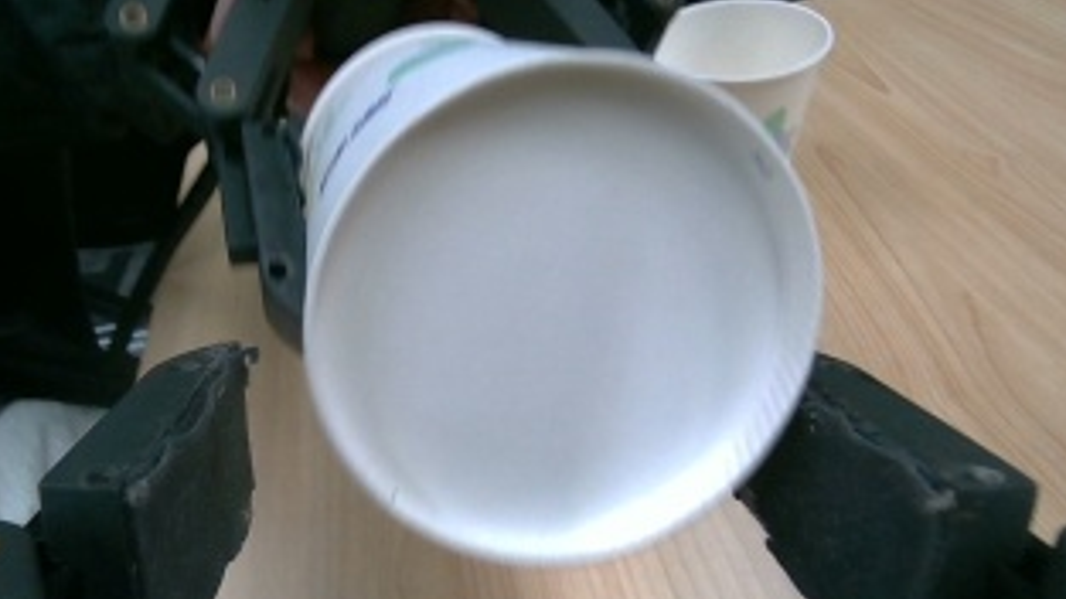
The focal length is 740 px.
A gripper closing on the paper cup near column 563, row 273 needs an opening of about 5.6 cm.
